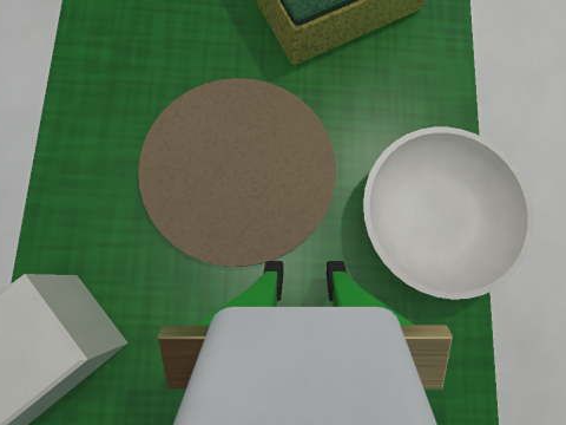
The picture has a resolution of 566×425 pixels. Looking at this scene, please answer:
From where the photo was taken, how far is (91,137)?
7.59 inches

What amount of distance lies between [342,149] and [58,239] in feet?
0.494

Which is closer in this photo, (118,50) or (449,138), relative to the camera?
(449,138)

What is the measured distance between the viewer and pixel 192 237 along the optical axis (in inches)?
7.07

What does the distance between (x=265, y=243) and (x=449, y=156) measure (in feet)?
0.346

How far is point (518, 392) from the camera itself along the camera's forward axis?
0.562 ft

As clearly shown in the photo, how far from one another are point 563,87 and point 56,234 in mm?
291

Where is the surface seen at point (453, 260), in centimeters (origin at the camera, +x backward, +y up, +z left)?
(-17.8, -2.4, -8.7)

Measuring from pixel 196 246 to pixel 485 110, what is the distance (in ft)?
0.580

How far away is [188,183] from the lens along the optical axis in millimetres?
185

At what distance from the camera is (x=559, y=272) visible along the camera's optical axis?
0.183m

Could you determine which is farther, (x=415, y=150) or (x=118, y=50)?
(x=118, y=50)

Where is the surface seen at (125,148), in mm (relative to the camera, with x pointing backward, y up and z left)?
(-192, 33, 82)

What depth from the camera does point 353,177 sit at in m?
0.191

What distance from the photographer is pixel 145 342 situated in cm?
17.4

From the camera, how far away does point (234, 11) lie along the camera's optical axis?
0.208m

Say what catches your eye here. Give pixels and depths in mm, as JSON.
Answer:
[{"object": "coaster", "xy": [237, 172], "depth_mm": 186}, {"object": "bowl", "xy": [448, 213], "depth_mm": 184}, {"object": "block", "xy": [18, 353], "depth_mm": 136}]
